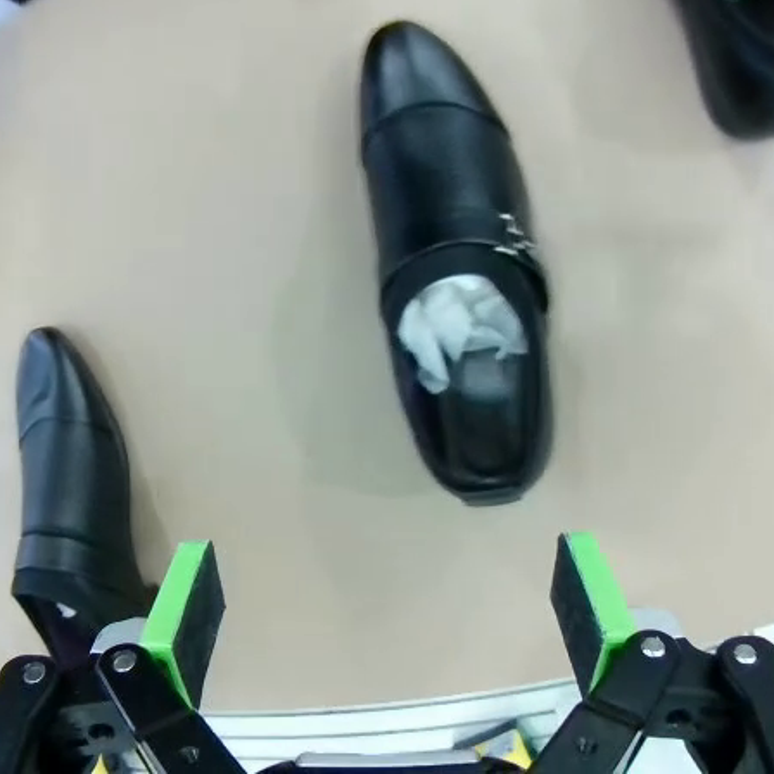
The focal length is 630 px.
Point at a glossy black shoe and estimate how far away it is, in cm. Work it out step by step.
Location: (450, 199)
Edge pixels: (380, 271), (534, 251)
Apparent size = sqrt((534 - 380)**2 + (271 - 251)**2) = 155 px
Actual size ~ 7.3 cm
Distance = focal length * actual size / apparent size = 630 * 7.3 / 155 = 29.7 cm
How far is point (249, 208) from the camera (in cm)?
38.4
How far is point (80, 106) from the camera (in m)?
0.400
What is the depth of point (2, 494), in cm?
44.6
